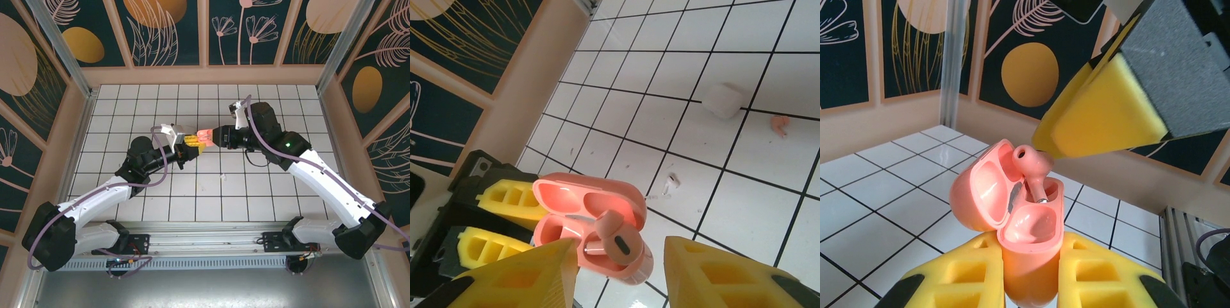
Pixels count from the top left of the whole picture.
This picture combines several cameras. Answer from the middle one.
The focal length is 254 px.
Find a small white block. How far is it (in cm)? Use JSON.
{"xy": [722, 100], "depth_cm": 39.3}
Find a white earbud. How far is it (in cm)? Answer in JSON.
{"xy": [669, 184], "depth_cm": 41.1}
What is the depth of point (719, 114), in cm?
39.3
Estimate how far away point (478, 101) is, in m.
0.646
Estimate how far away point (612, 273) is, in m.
0.103
